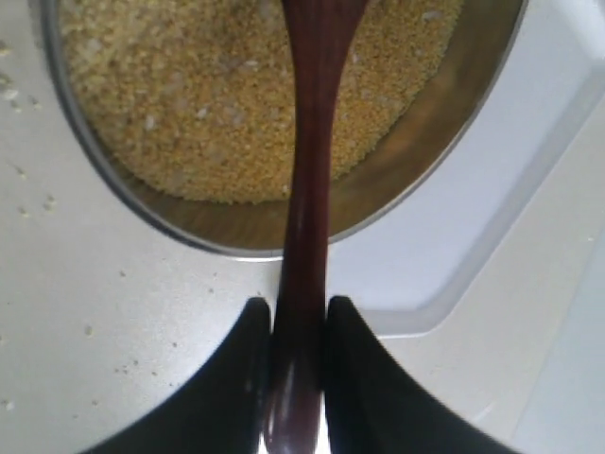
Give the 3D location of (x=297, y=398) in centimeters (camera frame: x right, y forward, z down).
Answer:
(-0.1, 10.3, 4.2)

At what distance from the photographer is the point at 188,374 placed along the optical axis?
0.878ft

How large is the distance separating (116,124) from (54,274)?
0.321 feet

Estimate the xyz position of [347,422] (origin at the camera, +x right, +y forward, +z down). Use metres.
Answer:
(0.008, 0.079, 0.036)

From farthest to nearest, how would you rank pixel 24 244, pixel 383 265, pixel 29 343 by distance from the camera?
pixel 383 265 → pixel 29 343 → pixel 24 244

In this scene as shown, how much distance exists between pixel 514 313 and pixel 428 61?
0.47 metres

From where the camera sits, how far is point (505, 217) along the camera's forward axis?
1.236 feet

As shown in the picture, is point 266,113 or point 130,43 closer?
point 130,43

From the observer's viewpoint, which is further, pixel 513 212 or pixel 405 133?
pixel 513 212

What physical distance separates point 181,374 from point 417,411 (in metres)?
0.22

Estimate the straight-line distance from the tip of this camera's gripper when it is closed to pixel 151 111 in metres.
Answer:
0.07

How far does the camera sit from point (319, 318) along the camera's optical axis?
107mm

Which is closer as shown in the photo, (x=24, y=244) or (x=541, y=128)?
(x=24, y=244)

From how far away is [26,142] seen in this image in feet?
0.51

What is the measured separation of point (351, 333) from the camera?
0.316ft

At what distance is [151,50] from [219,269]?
141 millimetres

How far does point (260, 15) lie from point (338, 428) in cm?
10.8

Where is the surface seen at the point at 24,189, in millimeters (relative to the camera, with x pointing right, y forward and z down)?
(-95, 162, -6)

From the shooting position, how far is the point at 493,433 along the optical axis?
0.87 meters

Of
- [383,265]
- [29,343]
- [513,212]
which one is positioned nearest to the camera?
[29,343]

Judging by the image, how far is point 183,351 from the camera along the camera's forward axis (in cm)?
25.5

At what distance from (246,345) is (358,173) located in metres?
0.11

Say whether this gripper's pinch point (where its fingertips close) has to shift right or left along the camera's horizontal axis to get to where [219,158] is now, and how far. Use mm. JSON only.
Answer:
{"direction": "left", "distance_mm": 24}

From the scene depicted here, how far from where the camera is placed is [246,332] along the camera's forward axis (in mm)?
95

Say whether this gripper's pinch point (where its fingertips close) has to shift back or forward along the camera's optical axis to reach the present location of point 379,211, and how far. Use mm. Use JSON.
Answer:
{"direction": "forward", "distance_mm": 61}

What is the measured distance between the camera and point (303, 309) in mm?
106

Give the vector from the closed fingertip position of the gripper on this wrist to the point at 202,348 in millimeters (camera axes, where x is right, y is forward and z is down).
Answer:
(-54, 142, 47)
